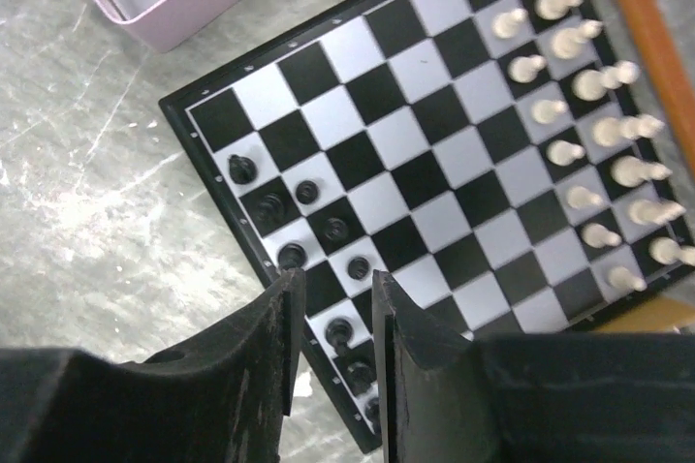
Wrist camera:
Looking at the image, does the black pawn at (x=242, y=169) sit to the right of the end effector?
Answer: nope
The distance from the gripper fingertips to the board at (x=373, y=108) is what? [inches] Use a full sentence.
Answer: The gap from the gripper tips to the board at (x=373, y=108) is around 6 inches.
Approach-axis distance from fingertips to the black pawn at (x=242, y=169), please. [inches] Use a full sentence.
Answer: Along the gripper's pointing direction, the black pawn at (x=242, y=169) lies ahead of the fingertips by 5 inches.
